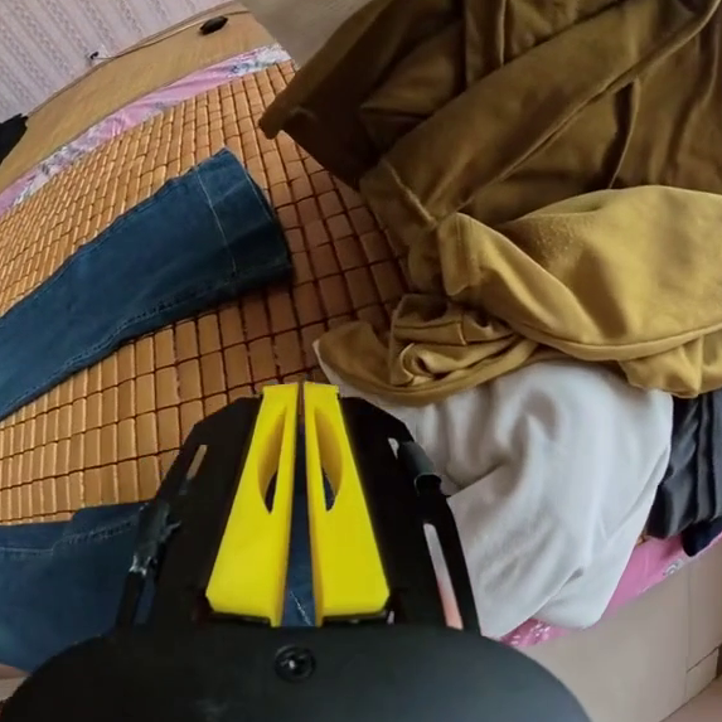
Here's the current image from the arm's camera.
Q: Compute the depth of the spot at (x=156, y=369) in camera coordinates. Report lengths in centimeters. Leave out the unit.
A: 30.5
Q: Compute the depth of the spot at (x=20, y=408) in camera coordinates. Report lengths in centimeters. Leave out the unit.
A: 31.2
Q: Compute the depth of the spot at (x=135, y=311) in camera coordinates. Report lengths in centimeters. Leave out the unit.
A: 32.1
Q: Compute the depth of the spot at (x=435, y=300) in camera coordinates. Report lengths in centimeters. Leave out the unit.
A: 23.2
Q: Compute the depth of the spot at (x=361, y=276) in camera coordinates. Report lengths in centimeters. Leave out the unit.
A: 31.9
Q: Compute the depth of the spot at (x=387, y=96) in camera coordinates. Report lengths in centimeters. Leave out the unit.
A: 13.6
